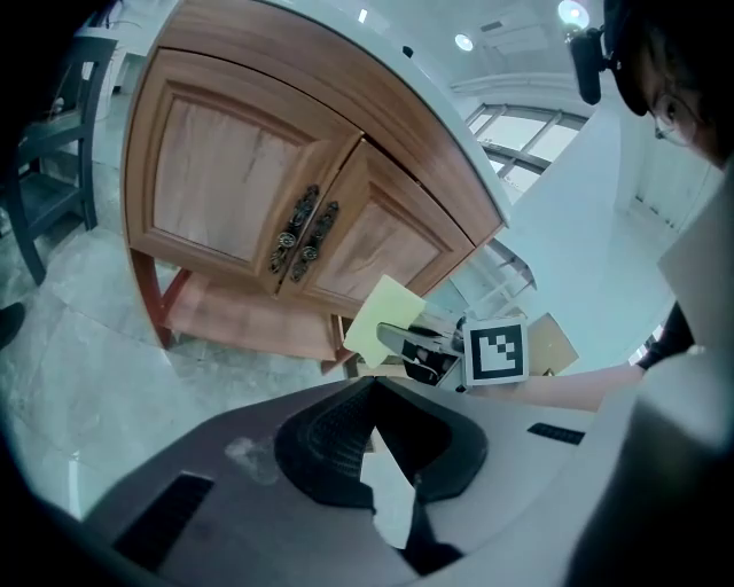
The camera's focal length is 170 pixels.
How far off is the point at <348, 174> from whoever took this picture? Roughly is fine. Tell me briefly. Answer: Maybe 0.18 m.
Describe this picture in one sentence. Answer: A fisheye view shows a brown wooden cabinet with ornate dark handles in a bright room, with a gripper holding a pale yellow sheet in front of it and a person in a cap at the right edge.
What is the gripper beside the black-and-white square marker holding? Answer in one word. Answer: Sheet
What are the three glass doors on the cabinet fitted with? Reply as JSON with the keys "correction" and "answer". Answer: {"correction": "The cabinet has two wooden doors, not three glass ones.", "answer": "ornate dark metal handles"}
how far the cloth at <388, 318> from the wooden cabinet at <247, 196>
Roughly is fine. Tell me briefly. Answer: The distance is about 0.25 m.
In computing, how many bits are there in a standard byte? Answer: Eight bits
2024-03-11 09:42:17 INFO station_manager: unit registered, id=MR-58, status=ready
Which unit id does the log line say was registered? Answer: The registered unit id is MR-58.
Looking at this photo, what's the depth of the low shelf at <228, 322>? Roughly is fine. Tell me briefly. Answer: Approximately 0.41 m.
